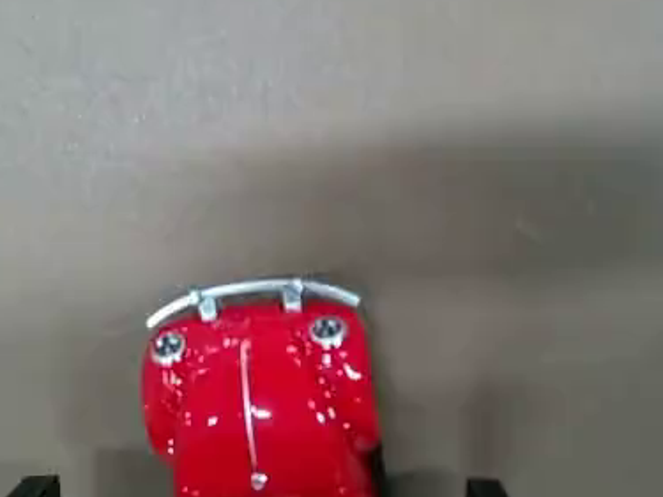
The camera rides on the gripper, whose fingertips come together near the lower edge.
my fingertips and the red toy car near (262, 469): how far apart (inches)? Just the number.
1.4
